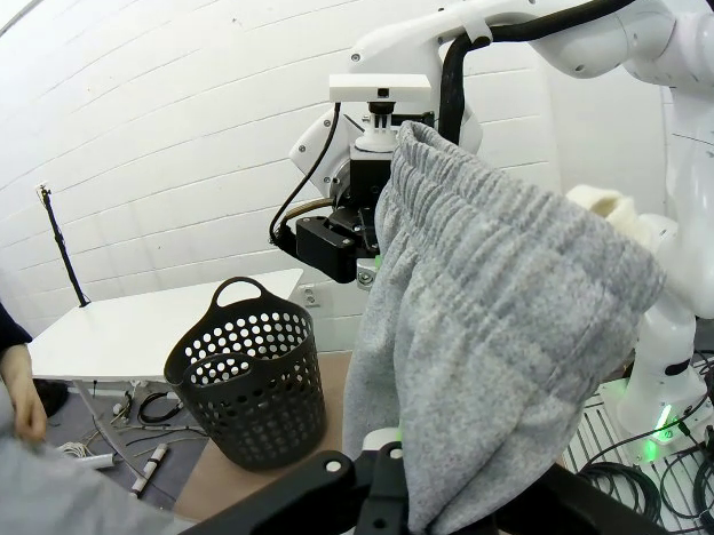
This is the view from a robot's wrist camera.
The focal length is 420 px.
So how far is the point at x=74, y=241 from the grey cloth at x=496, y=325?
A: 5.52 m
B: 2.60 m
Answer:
B
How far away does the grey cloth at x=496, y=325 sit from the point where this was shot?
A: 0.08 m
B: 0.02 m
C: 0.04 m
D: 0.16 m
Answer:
A
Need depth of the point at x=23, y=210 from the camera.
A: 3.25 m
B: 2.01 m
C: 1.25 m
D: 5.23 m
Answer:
B
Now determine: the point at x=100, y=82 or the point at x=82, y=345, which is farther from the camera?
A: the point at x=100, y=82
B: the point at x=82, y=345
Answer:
A
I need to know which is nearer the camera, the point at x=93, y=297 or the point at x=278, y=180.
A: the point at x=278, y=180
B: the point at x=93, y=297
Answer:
A
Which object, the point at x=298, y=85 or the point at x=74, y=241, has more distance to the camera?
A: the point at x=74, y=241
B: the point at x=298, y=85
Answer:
A
